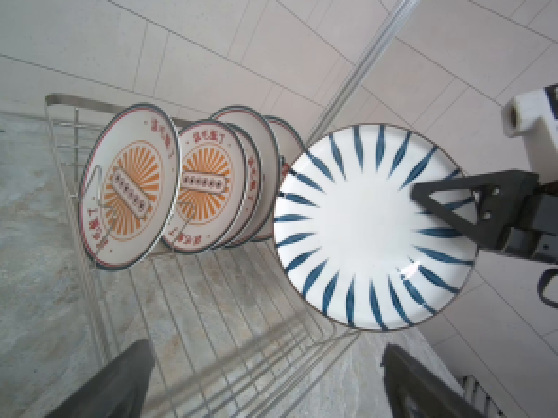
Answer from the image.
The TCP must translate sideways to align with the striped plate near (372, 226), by 120 millimetres right.
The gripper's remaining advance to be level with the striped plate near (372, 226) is 174 millimetres.
